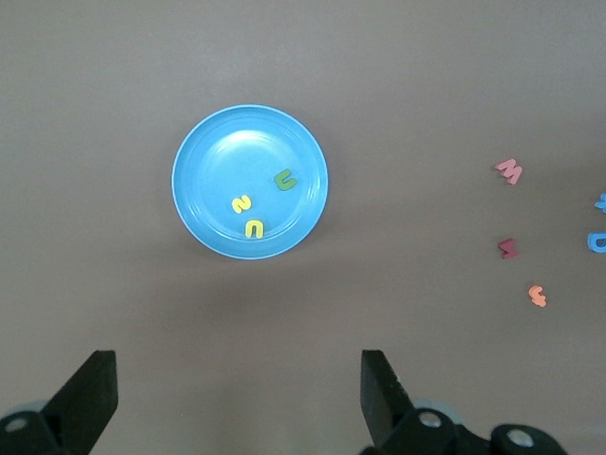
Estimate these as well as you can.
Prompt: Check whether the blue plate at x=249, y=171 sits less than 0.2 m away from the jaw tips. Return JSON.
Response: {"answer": false}

